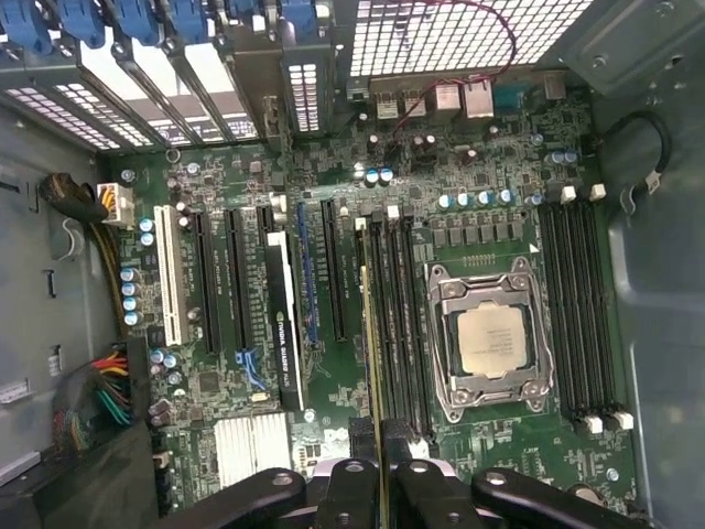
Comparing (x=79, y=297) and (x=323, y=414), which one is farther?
(x=323, y=414)

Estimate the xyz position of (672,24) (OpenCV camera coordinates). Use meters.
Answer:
(0.138, -0.106, 0.186)

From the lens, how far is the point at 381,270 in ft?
0.926

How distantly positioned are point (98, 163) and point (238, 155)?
8.6 cm

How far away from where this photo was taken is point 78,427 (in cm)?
20.5

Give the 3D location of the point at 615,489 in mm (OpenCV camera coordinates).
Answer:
(176, 147, 288)

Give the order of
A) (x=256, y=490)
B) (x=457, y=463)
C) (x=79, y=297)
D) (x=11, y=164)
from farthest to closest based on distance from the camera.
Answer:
(x=457, y=463) > (x=79, y=297) > (x=11, y=164) > (x=256, y=490)

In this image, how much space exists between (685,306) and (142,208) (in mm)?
326

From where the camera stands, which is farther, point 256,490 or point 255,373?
point 255,373

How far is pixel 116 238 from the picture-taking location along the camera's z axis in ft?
0.897

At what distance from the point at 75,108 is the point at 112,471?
175 millimetres

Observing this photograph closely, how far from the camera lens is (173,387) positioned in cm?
27.5

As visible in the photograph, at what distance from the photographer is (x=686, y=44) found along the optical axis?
196 millimetres

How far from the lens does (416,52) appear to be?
229mm

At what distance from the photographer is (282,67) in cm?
18.7

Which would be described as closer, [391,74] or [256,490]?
[256,490]

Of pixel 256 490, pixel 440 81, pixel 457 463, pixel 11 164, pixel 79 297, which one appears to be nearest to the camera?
pixel 256 490

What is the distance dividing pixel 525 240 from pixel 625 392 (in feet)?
0.398

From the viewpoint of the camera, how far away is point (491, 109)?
0.862 feet

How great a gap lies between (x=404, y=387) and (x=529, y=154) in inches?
6.94

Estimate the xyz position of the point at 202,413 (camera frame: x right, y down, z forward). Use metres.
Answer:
(-0.095, 0.091, 0.274)

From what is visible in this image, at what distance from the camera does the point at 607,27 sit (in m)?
0.209

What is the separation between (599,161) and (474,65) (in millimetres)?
116
